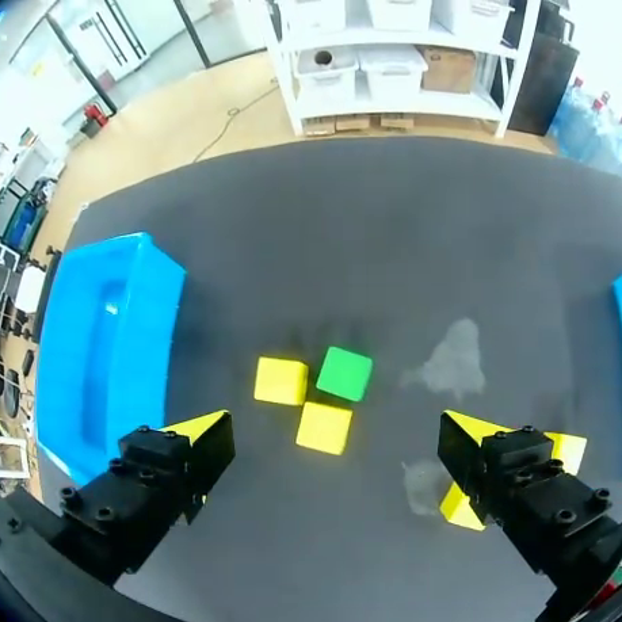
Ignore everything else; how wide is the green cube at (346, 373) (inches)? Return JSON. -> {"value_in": 1.3}
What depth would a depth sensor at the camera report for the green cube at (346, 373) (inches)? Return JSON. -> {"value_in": 7.2}
